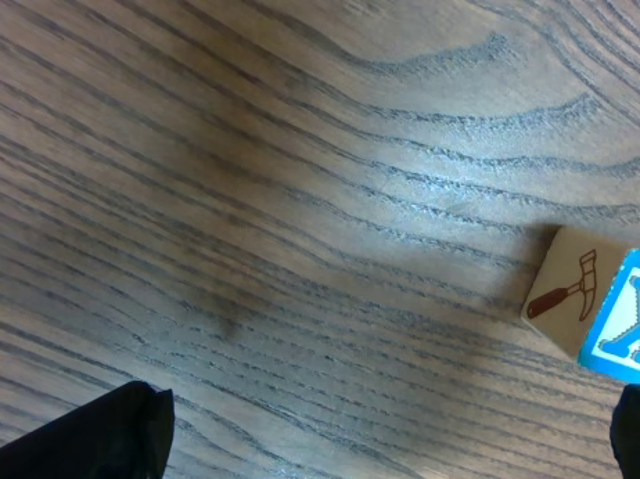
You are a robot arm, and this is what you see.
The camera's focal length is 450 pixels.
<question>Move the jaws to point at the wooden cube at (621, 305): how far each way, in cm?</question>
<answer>right by 5.8 and up by 1.5</answer>
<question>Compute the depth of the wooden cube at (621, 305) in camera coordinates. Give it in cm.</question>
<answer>10.5</answer>
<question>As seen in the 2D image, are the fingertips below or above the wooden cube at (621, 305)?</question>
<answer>below</answer>
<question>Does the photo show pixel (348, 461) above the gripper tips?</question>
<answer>no</answer>
